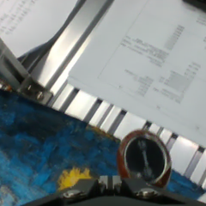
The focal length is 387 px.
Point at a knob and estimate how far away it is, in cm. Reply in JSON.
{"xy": [142, 159], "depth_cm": 27.8}
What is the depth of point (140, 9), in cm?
62.0
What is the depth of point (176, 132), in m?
0.54
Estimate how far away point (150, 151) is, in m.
0.28
